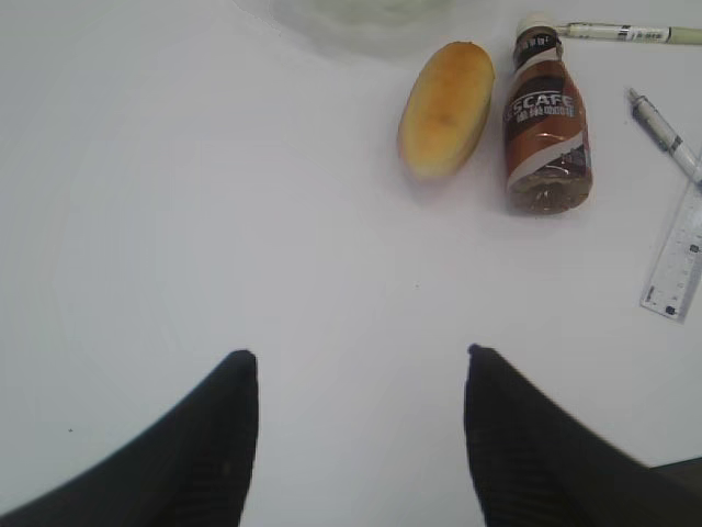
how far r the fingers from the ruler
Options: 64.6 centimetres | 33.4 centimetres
33.4 centimetres

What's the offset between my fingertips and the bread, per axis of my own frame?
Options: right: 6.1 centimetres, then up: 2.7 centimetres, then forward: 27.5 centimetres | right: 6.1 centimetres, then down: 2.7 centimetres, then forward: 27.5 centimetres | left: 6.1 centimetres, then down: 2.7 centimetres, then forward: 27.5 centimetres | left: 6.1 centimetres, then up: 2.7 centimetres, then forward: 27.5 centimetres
right: 6.1 centimetres, then up: 2.7 centimetres, then forward: 27.5 centimetres

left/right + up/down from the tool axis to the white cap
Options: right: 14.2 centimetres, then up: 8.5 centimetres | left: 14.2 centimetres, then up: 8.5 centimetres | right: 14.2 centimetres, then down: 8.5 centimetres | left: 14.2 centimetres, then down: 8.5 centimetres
right: 14.2 centimetres, then up: 8.5 centimetres

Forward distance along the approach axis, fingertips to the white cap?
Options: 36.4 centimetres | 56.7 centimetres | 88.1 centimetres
36.4 centimetres

